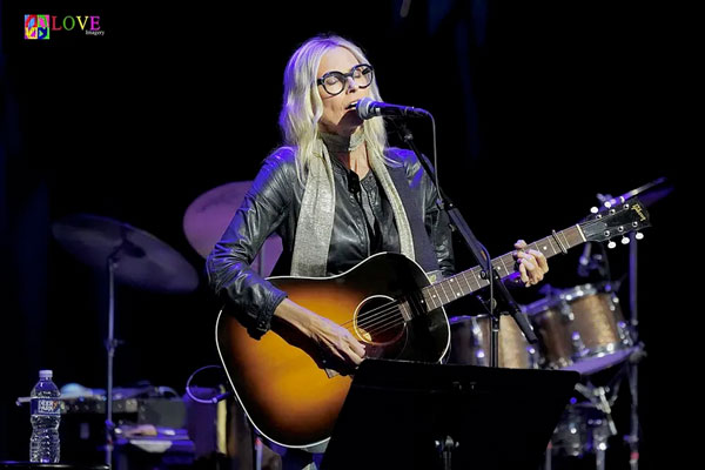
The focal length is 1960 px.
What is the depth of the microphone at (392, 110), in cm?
732.8
